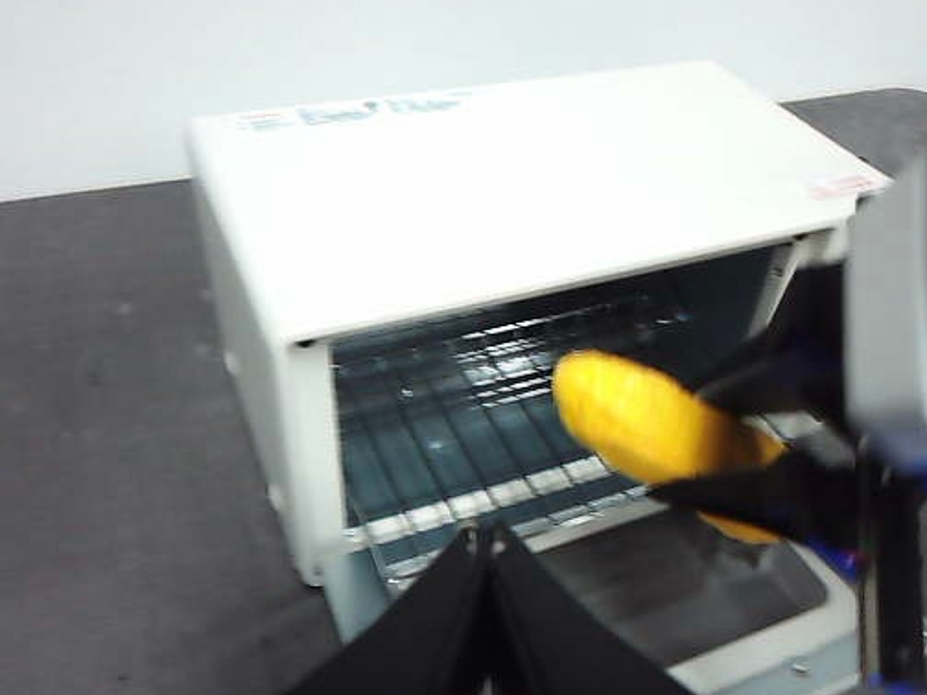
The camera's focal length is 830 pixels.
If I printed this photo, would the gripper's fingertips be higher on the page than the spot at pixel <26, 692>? Yes.
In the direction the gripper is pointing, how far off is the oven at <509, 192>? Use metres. 0.329
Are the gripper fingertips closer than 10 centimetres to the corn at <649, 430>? No.
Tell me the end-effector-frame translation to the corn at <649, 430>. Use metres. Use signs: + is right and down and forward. [+0.061, +0.058, +0.185]
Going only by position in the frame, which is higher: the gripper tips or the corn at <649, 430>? The corn at <649, 430>.
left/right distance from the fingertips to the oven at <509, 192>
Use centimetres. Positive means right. +1.1
